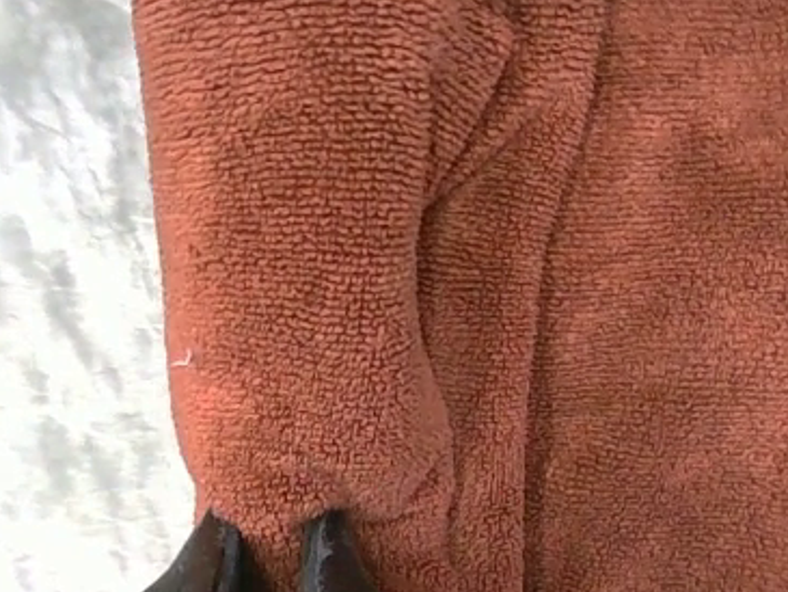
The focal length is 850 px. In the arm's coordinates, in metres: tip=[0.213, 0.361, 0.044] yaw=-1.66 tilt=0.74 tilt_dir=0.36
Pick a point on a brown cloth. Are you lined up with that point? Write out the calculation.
Brown cloth: at (573, 249)
Where the gripper would land if lowered straight down: (337, 477)
Offset right in the picture ≈ 0.044 m
Offset up in the picture ≈ 0.047 m
Picture right, in the arm's axes = (cos(yaw), sin(yaw)) = (cos(-1.66), sin(-1.66)) = (-0.089, -0.996)
Picture up, in the arm's axes = (-sin(yaw), cos(yaw)) = (0.996, -0.089)
Move = offset right × picture right + offset up × picture up = 0.044 × (-0.089, -0.996) + 0.047 × (0.996, -0.089) = (0.043, -0.048) m
New position = tip + move = (0.213, 0.361) + (0.043, -0.048) = (0.256, 0.313) m
Length of the move = √(0.043² + (-0.048)²) = 0.064 m
Lined up (within 0.02 m)? 0.064 ≥ 0.02, so no
